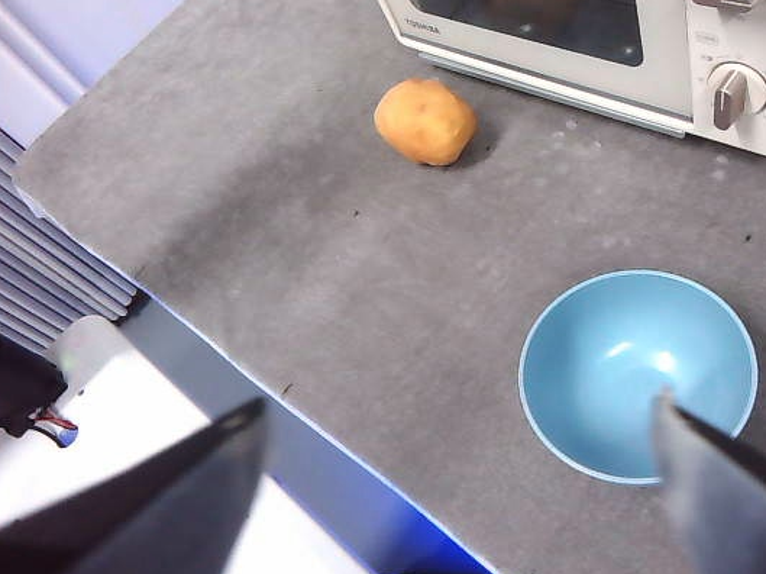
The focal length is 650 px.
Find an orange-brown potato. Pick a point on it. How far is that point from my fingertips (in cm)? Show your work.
Where the fingertips would meet: pixel (461, 413), depth ≈ 13.4 cm
Orange-brown potato: pixel (424, 119), depth ≈ 49.7 cm
Ahead = object depth - fingertip depth = 49.7 - 13.4 = 36.3 cm
Right of the fingertips ≈ -2.8 cm
Down from the fingertips ≈ -15.4 cm
Distance = √(ahead² + right² + down²) = √(36.3² + (-2.8)² + (-15.4)²) = 39.5 cm
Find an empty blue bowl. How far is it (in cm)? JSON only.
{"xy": [639, 371], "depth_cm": 39.7}
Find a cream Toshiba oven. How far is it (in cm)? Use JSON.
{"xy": [595, 7], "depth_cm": 41.0}
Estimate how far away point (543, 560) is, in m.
0.361
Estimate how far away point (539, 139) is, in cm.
52.0
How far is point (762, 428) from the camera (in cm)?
36.1
